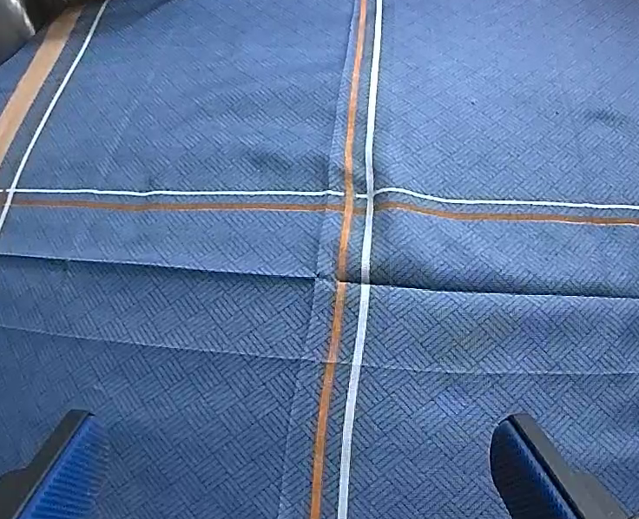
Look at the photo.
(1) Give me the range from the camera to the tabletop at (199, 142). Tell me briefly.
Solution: The camera is separated from the tabletop at (199, 142) by 262 millimeters.
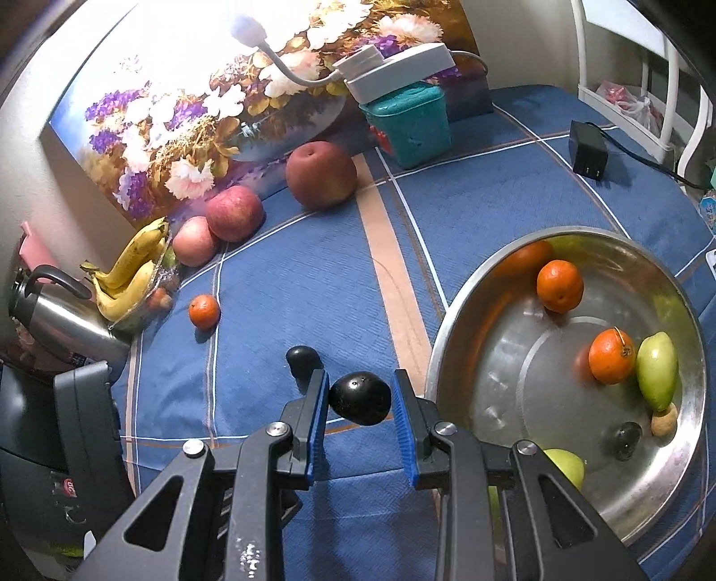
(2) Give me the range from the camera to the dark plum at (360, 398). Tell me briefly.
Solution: The camera is separated from the dark plum at (360, 398) by 114 millimeters.
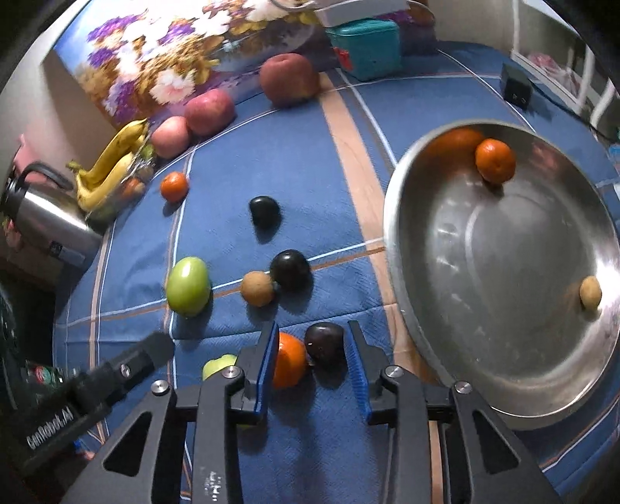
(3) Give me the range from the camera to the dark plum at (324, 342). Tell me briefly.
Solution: The camera is separated from the dark plum at (324, 342) by 136 millimeters.
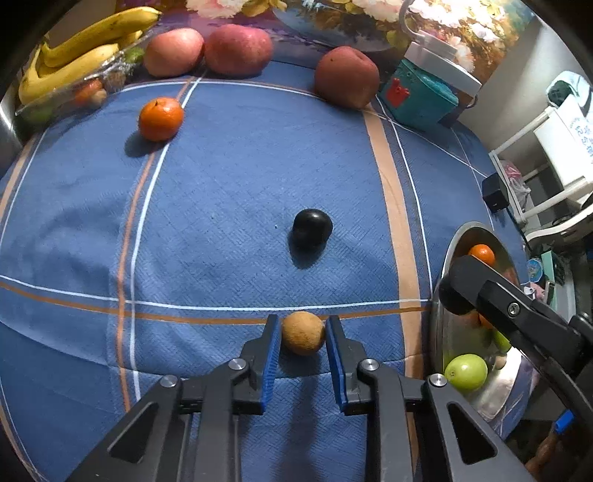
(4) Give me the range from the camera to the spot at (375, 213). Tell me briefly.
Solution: The camera is separated from the spot at (375, 213) by 182 millimeters.
